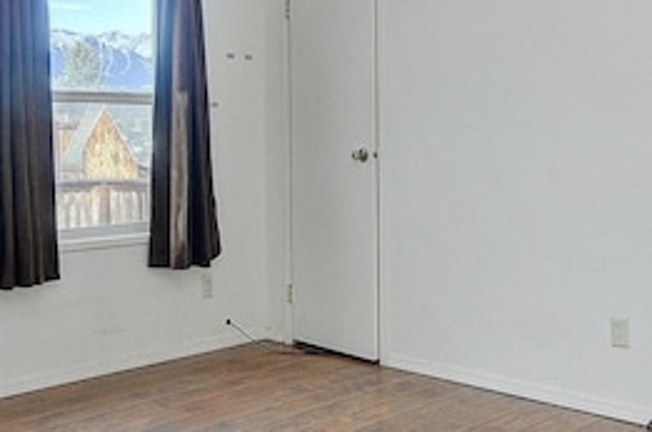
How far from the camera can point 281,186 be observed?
15.7 ft

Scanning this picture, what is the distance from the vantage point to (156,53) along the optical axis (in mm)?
4251

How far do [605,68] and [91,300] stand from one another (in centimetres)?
264

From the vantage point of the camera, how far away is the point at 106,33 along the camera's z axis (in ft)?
13.6

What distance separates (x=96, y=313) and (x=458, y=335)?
5.84 feet

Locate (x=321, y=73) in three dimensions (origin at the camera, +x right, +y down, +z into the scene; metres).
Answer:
(-0.03, -0.79, 4.49)

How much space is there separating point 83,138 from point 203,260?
90 cm

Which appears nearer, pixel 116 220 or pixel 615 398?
pixel 615 398

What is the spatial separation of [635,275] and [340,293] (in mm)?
1628

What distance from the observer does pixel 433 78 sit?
158 inches

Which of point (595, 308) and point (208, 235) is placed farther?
point (208, 235)

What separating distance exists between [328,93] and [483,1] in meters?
1.04

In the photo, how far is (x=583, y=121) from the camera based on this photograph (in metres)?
3.51

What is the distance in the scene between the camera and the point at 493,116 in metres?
3.80

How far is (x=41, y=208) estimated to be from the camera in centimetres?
377

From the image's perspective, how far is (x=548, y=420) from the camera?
11.5 ft

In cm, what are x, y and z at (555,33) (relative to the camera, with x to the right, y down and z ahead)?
(100, -80, 356)

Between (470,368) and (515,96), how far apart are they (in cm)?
130

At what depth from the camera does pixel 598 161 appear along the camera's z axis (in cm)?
348

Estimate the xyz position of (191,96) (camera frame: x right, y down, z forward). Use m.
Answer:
(-0.71, -0.64, 4.30)
